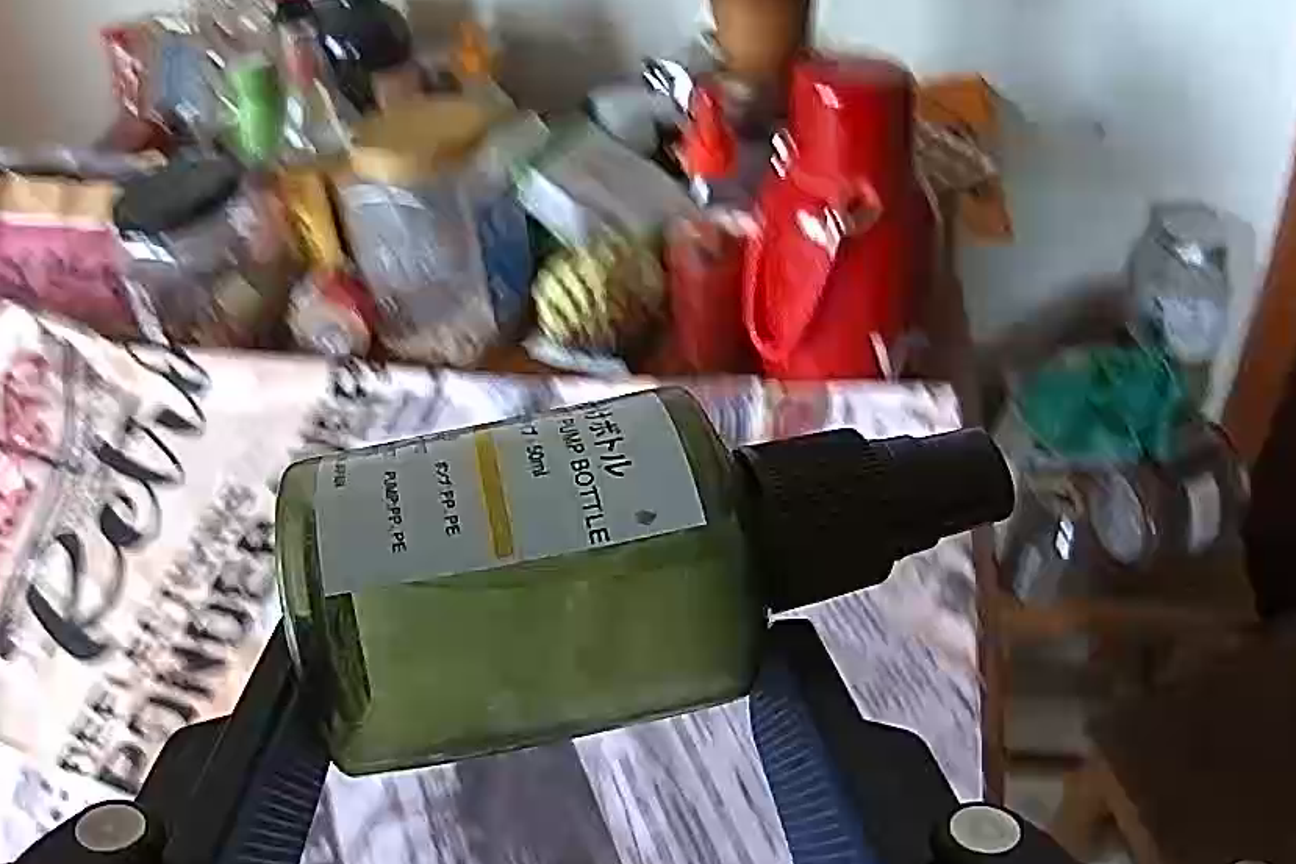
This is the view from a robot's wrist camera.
* **camera proximity the green bottle vs the red jug:** the green bottle
* **the red jug @ (837, 264)–the green bottle @ (549, 574) distance:** 0.40 m
* **object width the green bottle:** 0.04 m
